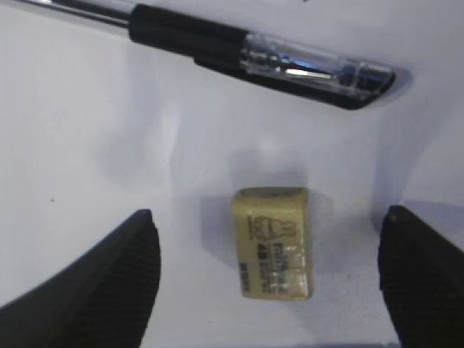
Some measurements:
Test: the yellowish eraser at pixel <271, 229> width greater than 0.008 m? yep
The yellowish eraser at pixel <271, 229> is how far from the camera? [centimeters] around 11.9 cm
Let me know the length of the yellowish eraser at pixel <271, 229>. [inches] around 1.3 in
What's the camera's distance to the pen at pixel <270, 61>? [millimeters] around 107 mm
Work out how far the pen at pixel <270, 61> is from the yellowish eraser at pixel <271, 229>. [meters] around 0.047 m
